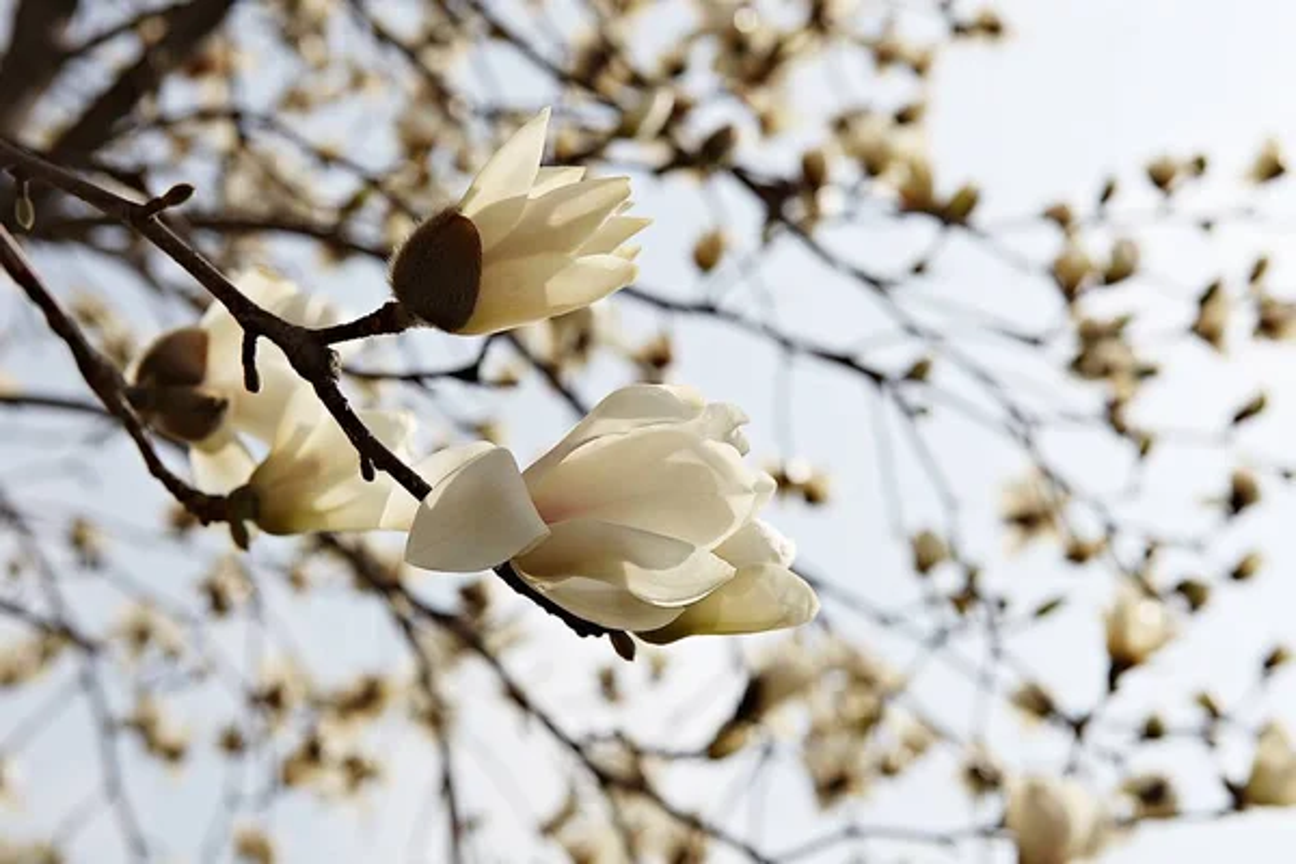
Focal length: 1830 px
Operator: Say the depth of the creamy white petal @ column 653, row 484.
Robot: About 388 mm.
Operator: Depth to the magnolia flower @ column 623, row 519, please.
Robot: That's 388 mm.
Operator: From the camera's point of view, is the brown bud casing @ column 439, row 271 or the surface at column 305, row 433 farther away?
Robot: The surface at column 305, row 433.
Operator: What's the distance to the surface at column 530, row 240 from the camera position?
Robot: 393 mm or so.
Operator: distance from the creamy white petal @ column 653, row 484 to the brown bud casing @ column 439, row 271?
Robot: I get 64 mm.
